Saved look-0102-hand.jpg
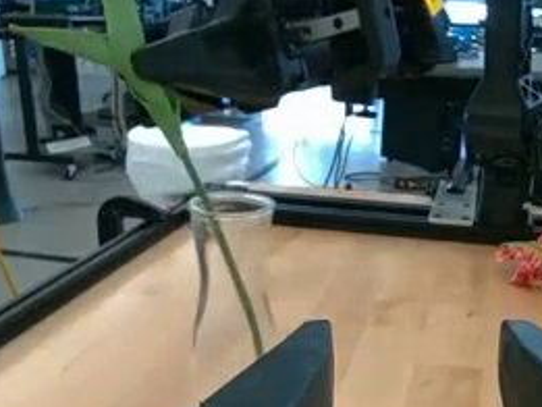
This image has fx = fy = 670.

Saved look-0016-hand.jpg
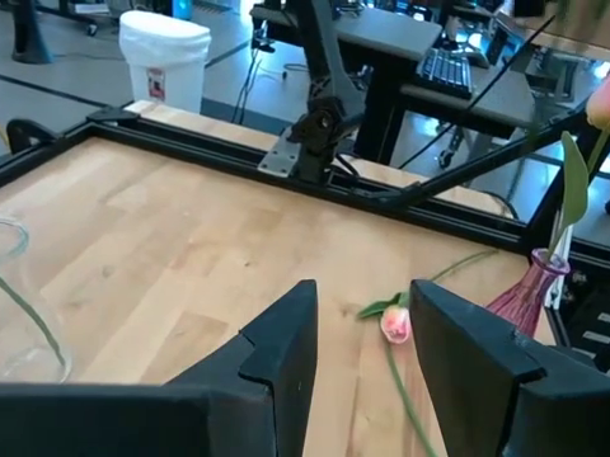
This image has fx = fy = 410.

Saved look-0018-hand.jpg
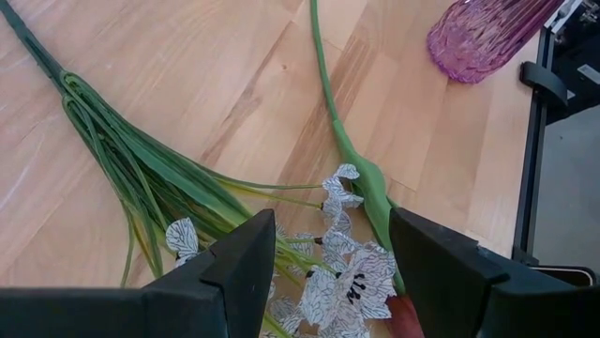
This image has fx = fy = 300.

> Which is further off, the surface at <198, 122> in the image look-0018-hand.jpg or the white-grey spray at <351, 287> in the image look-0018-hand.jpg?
surface at <198, 122> in the image look-0018-hand.jpg
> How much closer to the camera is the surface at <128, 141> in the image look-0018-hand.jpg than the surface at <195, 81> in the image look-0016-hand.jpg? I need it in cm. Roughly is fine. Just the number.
248
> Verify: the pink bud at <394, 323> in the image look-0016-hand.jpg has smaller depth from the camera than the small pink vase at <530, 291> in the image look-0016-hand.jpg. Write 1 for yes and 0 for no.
0
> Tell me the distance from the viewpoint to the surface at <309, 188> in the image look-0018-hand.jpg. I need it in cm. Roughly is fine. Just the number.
20
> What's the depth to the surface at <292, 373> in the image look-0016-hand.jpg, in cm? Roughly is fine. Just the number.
7
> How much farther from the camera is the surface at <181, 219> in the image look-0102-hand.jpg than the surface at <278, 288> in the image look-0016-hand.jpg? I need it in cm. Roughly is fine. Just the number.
32
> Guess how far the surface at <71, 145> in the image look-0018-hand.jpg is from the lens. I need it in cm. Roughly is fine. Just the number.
17
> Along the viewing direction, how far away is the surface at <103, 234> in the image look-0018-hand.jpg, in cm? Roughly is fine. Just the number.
16
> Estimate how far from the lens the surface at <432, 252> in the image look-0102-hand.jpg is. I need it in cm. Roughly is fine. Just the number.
73
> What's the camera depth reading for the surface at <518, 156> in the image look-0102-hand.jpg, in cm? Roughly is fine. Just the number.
71
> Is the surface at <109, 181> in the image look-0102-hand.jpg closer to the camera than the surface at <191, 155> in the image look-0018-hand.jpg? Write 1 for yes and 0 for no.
0
